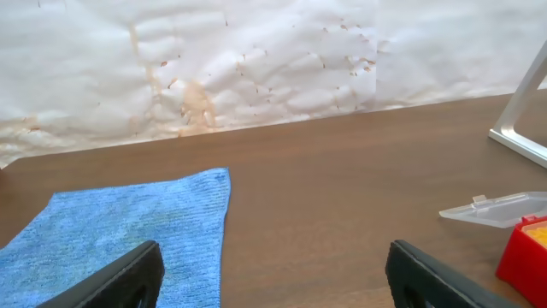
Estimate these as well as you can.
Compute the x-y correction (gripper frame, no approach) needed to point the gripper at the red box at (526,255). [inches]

Right 8.0 in / down 3.8 in.

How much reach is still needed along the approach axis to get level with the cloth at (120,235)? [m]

0.184 m.

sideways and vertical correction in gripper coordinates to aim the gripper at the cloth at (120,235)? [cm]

Left 20.0 cm / down 17.4 cm.

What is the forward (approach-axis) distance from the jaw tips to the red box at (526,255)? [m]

0.105 m.

